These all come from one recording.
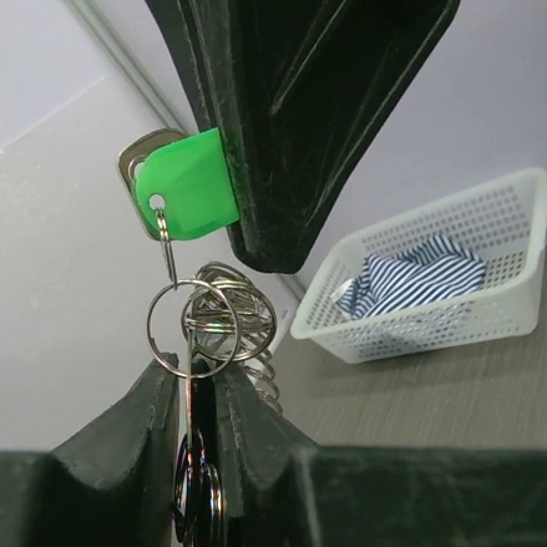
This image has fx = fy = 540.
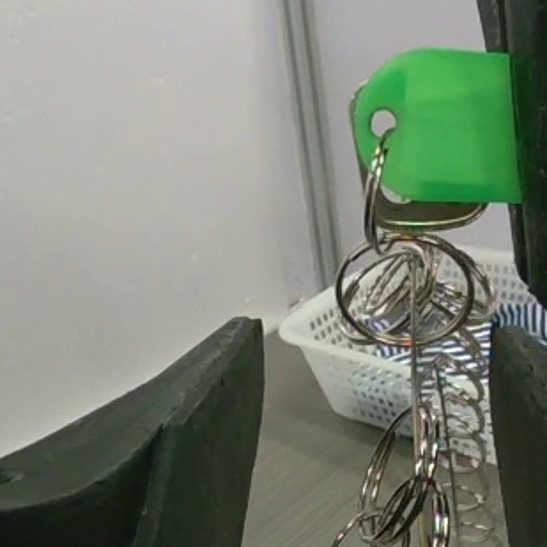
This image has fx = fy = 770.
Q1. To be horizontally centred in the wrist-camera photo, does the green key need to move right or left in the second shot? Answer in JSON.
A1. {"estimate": "left"}

